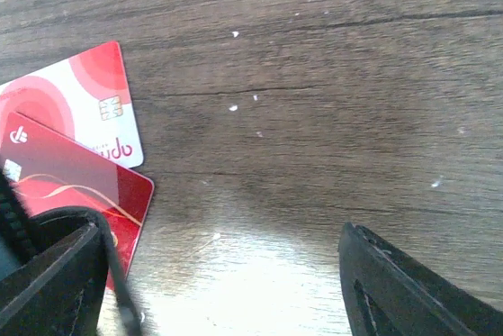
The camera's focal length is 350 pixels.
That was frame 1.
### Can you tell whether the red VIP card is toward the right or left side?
left

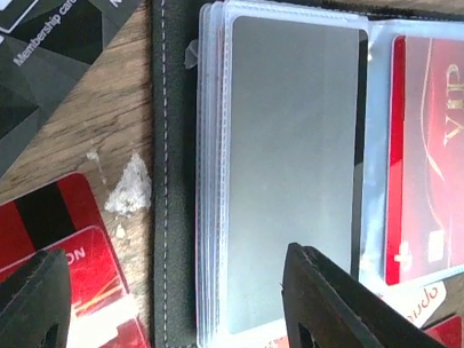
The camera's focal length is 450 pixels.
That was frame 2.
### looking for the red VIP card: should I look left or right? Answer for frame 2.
right

